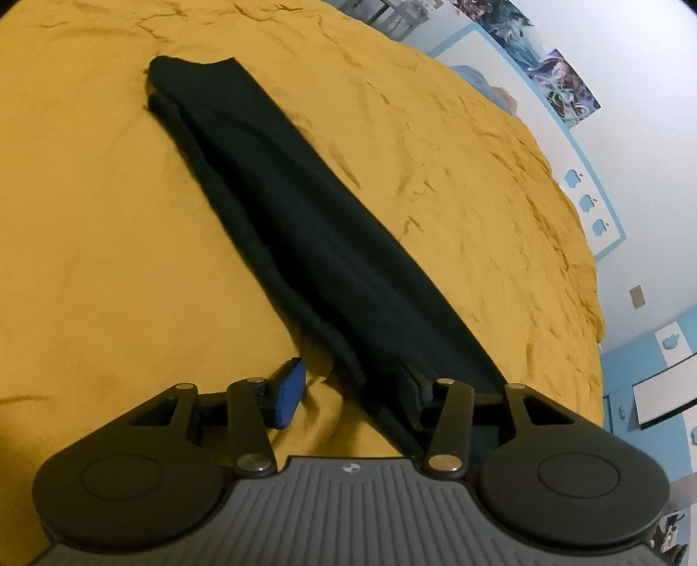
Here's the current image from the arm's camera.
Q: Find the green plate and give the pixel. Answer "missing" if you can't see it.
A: missing
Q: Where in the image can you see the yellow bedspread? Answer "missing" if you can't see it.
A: 109,261
